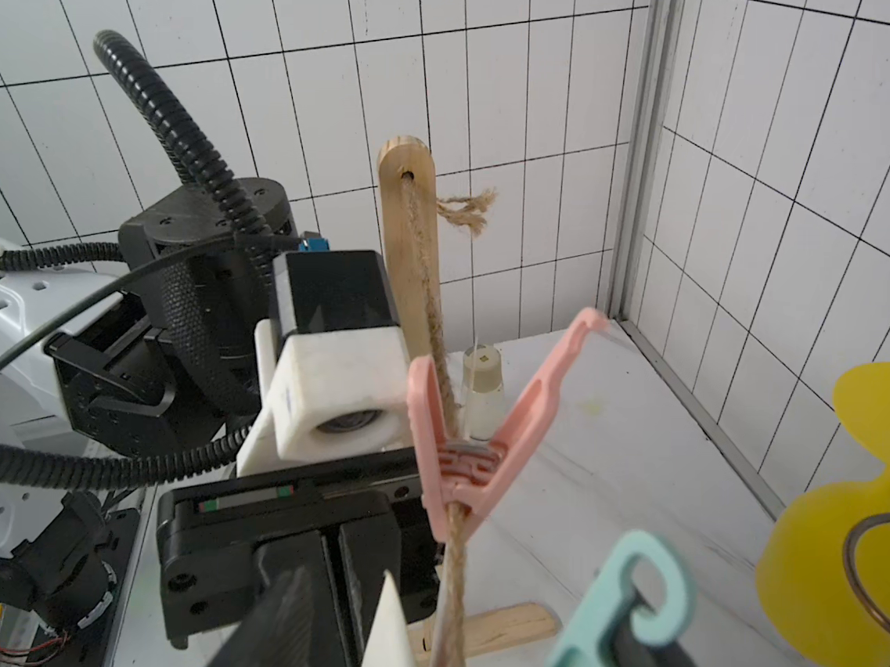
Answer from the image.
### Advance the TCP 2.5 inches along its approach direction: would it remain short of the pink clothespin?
nope

